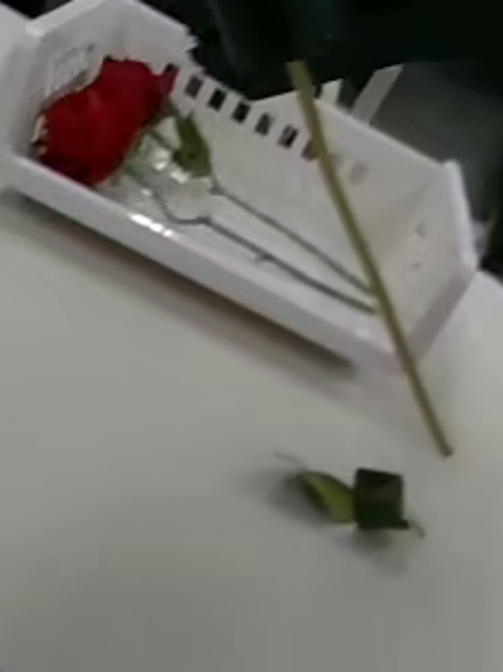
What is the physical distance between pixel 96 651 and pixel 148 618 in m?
0.036

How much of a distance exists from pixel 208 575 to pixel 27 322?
0.679ft

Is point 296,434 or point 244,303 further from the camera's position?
point 244,303

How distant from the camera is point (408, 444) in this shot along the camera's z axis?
26.96 inches

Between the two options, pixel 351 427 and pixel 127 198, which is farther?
pixel 127 198

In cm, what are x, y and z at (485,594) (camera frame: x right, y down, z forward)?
(14.5, 16.1, 57.8)

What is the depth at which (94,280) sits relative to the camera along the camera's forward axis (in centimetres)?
66.2

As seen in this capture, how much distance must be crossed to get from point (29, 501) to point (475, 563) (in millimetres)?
296

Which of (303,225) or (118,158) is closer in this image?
(118,158)

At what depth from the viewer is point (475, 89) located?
6.853 ft

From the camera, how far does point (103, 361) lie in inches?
23.19

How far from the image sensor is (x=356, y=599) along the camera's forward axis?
516 mm

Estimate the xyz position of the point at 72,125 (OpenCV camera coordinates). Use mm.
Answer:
(-136, -160, 714)

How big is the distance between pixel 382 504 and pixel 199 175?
1.257ft

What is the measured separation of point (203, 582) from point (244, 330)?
0.269 meters

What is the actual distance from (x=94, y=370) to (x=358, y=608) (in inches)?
8.35

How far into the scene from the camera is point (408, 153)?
0.884 meters

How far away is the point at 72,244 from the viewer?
68.8 cm

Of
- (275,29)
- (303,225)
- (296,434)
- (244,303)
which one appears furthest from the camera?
(303,225)

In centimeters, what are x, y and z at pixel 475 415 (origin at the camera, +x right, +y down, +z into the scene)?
(18.3, 6.6, 77.2)

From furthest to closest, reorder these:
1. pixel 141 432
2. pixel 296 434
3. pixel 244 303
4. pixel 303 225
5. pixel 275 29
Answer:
pixel 303 225, pixel 244 303, pixel 296 434, pixel 141 432, pixel 275 29

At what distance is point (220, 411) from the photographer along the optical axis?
0.605m

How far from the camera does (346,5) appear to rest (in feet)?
0.742
